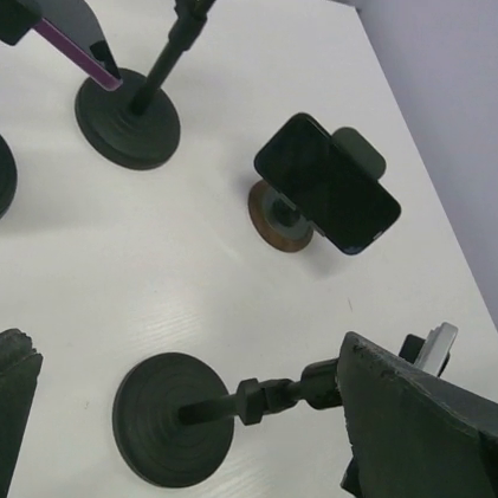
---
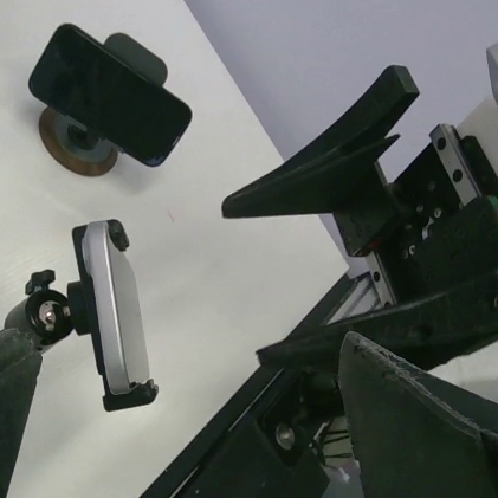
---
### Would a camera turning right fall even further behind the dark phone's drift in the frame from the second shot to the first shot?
no

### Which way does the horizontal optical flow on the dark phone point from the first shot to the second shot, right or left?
left

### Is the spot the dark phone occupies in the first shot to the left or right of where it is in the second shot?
right

